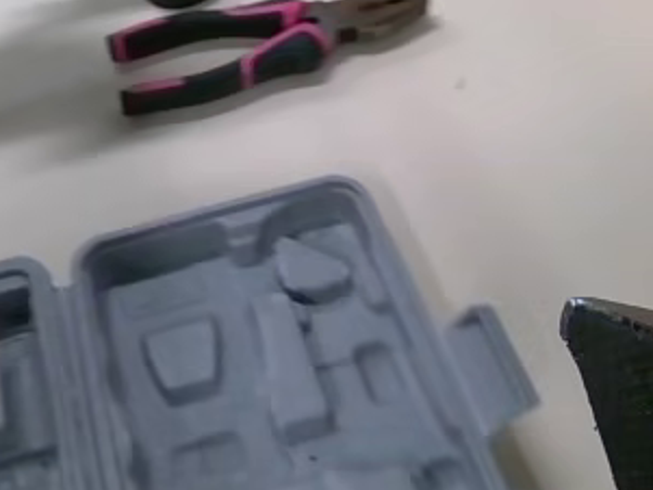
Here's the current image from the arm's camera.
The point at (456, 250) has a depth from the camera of 35 cm.
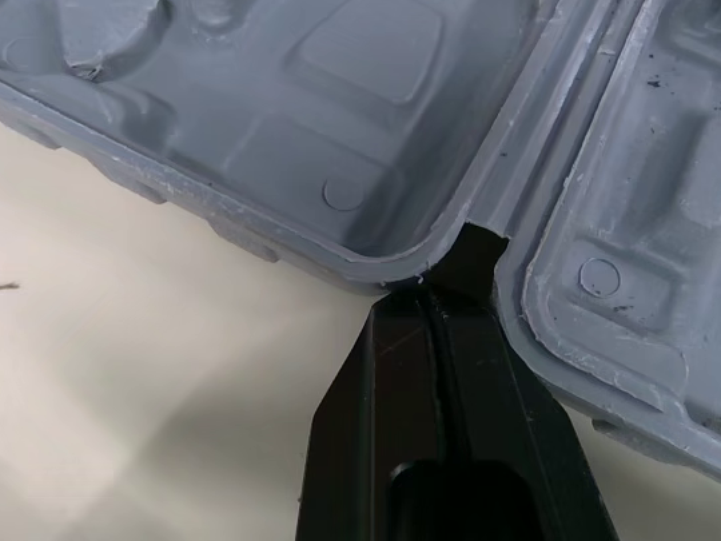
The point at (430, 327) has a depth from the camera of 7 cm.
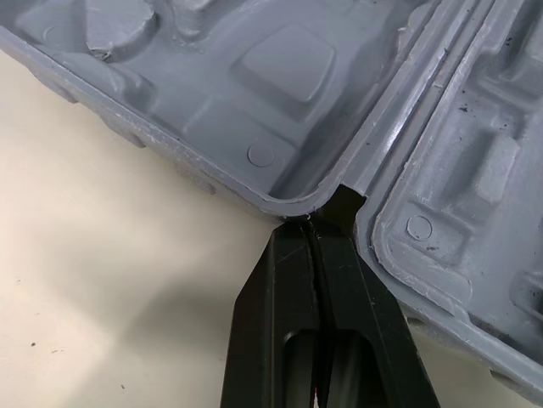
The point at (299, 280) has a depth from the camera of 6 cm.
